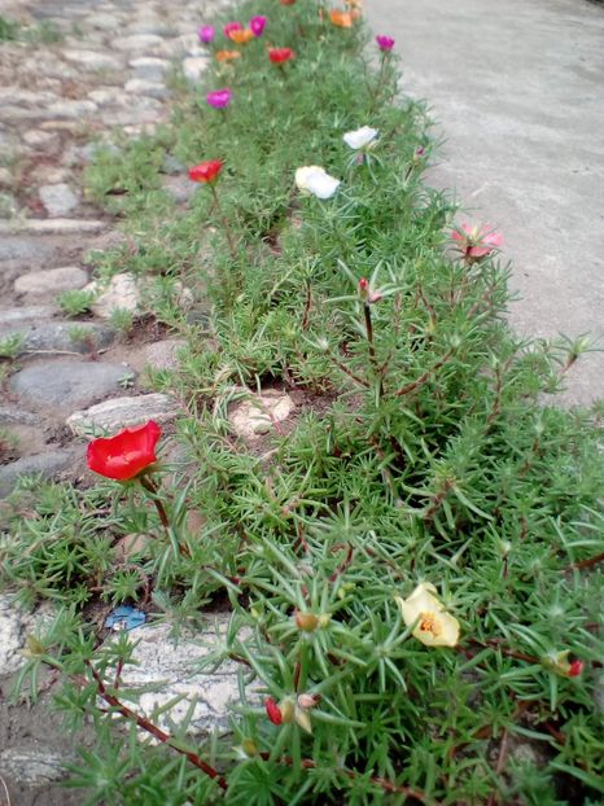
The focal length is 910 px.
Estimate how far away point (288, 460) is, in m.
0.789
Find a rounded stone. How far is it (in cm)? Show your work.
Pixel: (183, 677)
Edges: (132, 635), (227, 713)
Apparent size = √((227 − 132)² + (713 − 635)²) = 123 px
Real size ≈ 8.8 cm
Depth = focal length × real size ÷ apparent size = 910 × 8.8 ÷ 123 = 65.1 cm
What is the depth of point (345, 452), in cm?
78.1
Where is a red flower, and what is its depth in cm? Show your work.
Pixel: (125, 452)
Edges: (90, 468), (161, 432)
Apparent size = √((161 − 90)² + (468 − 432)²) = 80 px
Real size ≈ 5.2 cm
Depth = focal length × real size ÷ apparent size = 910 × 5.2 ÷ 80 = 59.1 cm
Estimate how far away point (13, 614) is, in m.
0.695
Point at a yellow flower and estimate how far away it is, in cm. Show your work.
Pixel: (428, 617)
Edges: (411, 594), (451, 645)
Apparent size = √((451 − 411)² + (645 − 594)²) = 65 px
Real size ≈ 4.2 cm
Depth = focal length × real size ÷ apparent size = 910 × 4.2 ÷ 65 = 58.8 cm
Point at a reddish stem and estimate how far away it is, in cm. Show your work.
Pixel: (153, 728)
Edges: (86, 664), (227, 787)
Apparent size = √((227 − 86)² + (787 − 664)²) = 187 px
Real size ≈ 12.0 cm
Depth = focal length × real size ÷ apparent size = 910 × 12.0 ÷ 187 = 58.4 cm
